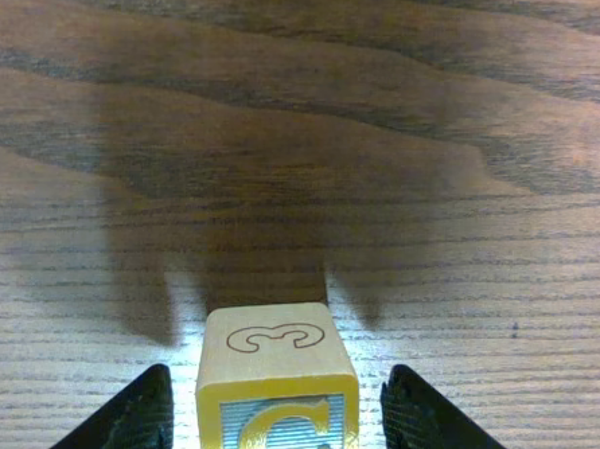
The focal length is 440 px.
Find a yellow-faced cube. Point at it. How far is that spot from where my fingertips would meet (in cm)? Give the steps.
Where the fingertips would meet: at (270, 390), depth ≈ 9.5 cm
Yellow-faced cube: at (276, 381), depth ≈ 7.7 cm
Ahead = object depth − fingertip depth = 7.7 − 9.5 = -1.8 cm
Right of the fingertips ≈ 0.1 cm
Down from the fingertips ≈ -0.8 cm
Total distance = √(ahead² + right² + down²) = √((-1.8)² + 0.1² + (-0.8)²) = 2.0 cm
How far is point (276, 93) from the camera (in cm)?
9.3
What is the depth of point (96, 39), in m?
0.087
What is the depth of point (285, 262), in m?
0.103
